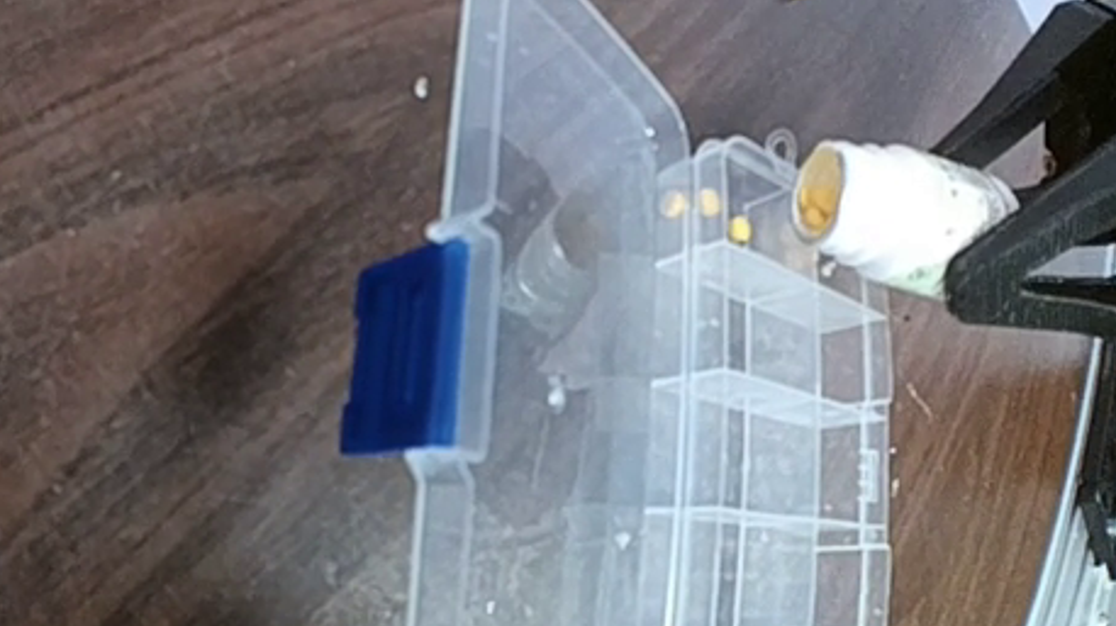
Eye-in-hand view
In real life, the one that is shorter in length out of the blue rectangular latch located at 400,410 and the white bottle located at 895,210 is the blue rectangular latch.
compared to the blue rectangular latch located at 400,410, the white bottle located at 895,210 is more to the right in this shot.
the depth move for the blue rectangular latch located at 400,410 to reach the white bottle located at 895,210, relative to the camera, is farther
